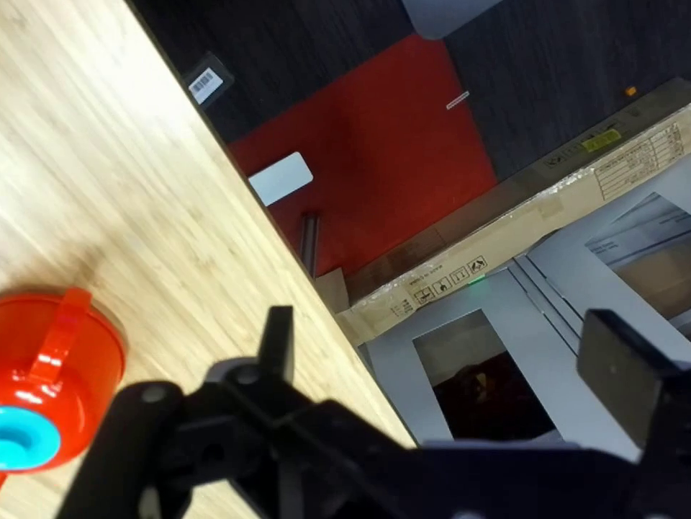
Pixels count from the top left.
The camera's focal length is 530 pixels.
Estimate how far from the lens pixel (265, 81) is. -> around 117.0 cm
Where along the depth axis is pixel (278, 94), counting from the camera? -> around 119.1 cm
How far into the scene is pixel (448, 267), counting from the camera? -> around 134.6 cm
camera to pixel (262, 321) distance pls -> around 40.9 cm
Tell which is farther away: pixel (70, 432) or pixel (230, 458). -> pixel (70, 432)
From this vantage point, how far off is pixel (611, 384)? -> around 14.3 cm
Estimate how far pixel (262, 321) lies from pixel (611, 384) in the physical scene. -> around 30.0 cm
